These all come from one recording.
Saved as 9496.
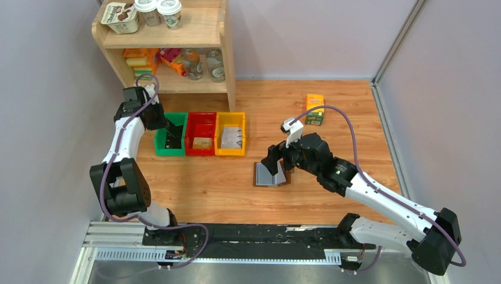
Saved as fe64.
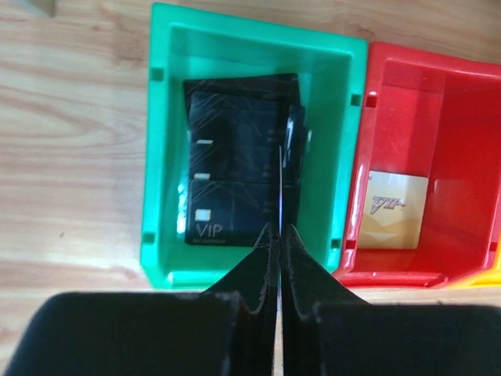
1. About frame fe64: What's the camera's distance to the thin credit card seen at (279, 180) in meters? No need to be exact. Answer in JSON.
{"estimate_m": 0.27}
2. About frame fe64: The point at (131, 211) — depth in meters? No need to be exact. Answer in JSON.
{"estimate_m": 0.27}
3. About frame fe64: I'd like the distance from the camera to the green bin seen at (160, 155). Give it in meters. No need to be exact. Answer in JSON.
{"estimate_m": 0.19}
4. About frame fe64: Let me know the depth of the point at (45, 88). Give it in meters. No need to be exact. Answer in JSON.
{"estimate_m": 0.25}
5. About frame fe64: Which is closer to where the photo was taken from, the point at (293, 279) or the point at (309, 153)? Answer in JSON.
{"estimate": "point at (293, 279)"}
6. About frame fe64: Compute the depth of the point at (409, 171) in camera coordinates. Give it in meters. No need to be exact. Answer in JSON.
{"estimate_m": 0.29}
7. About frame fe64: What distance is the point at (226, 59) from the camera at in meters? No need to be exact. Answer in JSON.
{"estimate_m": 0.25}
